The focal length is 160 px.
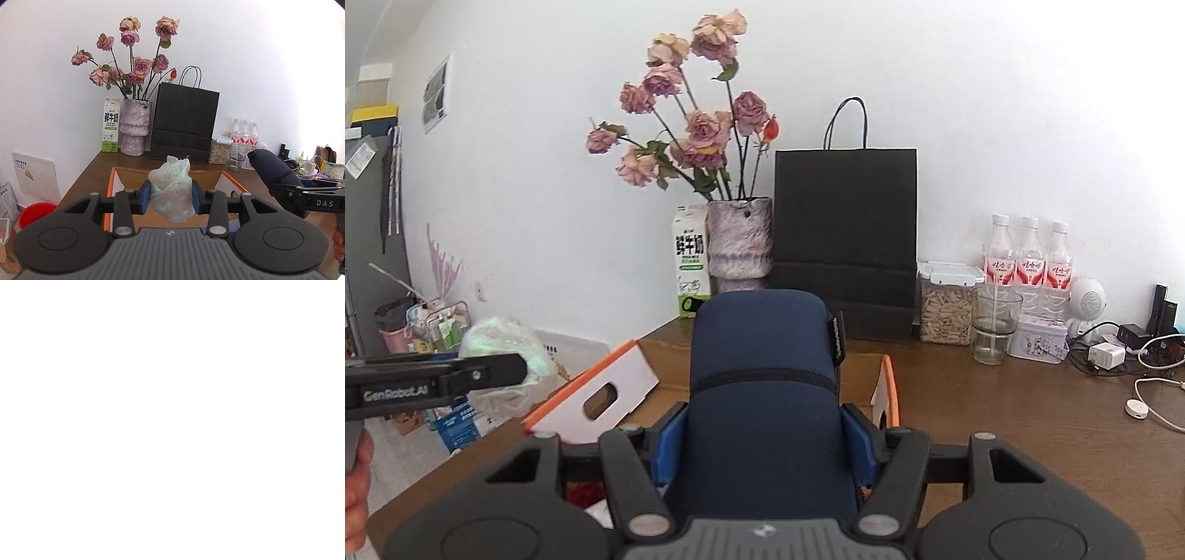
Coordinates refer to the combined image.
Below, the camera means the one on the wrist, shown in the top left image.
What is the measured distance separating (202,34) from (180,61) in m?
0.19

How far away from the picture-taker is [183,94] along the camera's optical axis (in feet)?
2.12

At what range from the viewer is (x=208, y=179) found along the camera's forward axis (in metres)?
0.48

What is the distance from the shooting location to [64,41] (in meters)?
0.59

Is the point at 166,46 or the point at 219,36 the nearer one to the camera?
the point at 166,46

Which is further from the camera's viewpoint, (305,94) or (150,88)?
(305,94)

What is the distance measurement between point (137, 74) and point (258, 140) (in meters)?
0.73

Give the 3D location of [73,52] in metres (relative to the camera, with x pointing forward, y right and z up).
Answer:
(0.622, -0.512, 0.476)

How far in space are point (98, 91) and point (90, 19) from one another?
431mm

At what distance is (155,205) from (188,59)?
734 mm

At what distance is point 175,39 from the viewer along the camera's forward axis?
66.3cm

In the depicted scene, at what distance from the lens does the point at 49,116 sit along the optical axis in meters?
0.70

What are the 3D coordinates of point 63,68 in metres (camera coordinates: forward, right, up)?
(0.638, -0.572, 0.398)

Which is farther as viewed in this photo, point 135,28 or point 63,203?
point 135,28

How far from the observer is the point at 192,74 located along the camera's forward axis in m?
0.71

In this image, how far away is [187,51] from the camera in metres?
0.69

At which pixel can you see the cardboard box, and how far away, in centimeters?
(129, 175), 41.9 centimeters

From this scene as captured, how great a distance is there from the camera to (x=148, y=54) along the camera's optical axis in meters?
0.68
